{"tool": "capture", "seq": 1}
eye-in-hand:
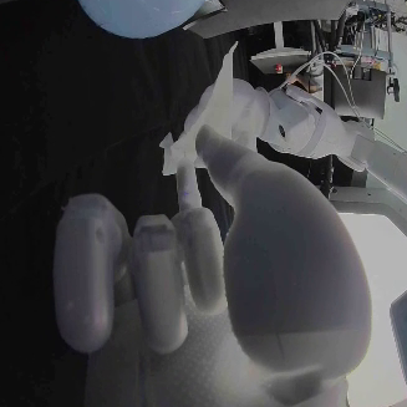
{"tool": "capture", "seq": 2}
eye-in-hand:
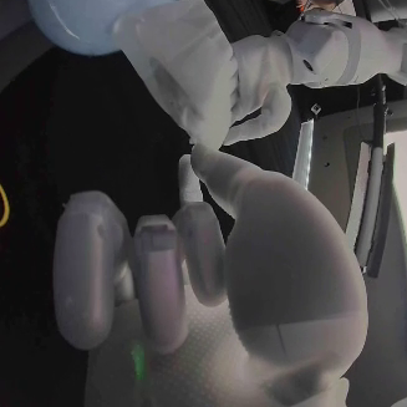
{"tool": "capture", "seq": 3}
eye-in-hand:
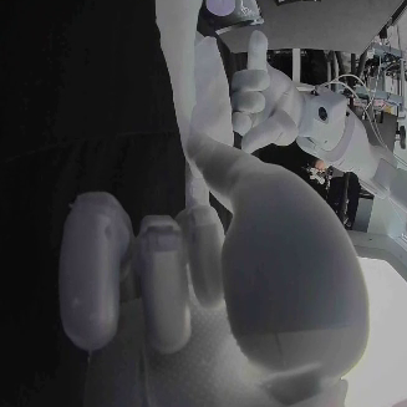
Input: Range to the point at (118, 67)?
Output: Maybe 51.8 centimetres.
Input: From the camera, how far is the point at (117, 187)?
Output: About 60.5 centimetres.
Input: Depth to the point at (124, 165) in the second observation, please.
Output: The point at (124, 165) in the second observation sits about 61.1 centimetres away.
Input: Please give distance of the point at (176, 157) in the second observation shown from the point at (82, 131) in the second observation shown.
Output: Roughly 41.0 centimetres.
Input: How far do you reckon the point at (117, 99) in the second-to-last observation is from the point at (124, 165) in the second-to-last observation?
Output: It comes to 22.0 centimetres.
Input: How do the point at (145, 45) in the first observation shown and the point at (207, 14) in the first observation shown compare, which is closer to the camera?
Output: Should be the point at (207, 14) in the first observation shown.
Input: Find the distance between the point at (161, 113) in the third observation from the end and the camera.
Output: That's 86.3 centimetres.
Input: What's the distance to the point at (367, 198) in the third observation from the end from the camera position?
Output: Looks like 187.3 centimetres.
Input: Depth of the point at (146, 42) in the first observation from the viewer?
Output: That's 70.2 centimetres.
